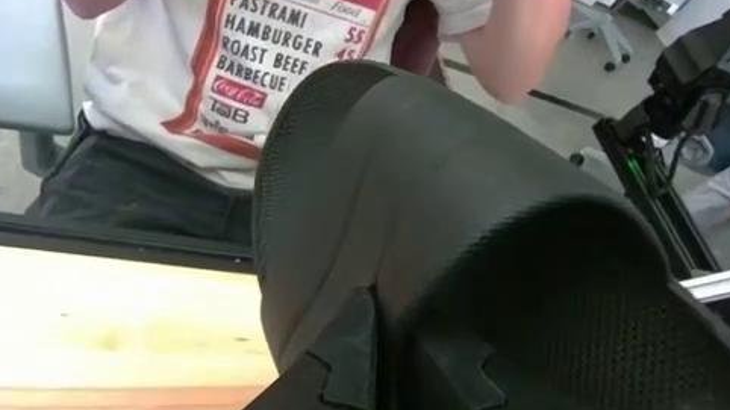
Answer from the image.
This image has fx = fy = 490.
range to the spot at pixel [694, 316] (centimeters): 11.6
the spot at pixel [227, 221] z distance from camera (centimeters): 60.1
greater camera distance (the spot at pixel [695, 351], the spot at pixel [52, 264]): spot at pixel [52, 264]
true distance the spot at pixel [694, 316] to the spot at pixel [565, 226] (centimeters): 3.5
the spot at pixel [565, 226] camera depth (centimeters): 13.3
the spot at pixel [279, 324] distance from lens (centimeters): 14.4
